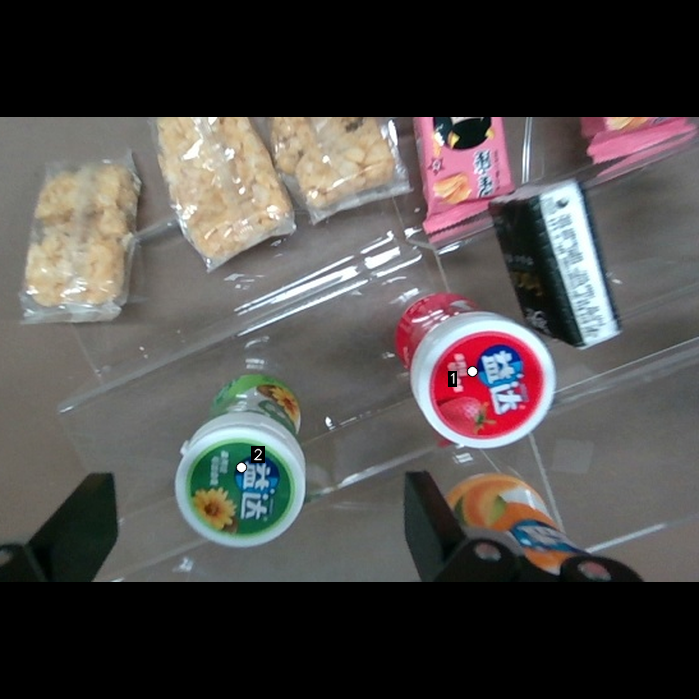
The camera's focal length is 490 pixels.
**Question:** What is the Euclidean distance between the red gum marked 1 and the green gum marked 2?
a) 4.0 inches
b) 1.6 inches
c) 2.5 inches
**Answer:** a)

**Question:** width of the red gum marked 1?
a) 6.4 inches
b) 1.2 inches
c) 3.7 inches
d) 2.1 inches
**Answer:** d)

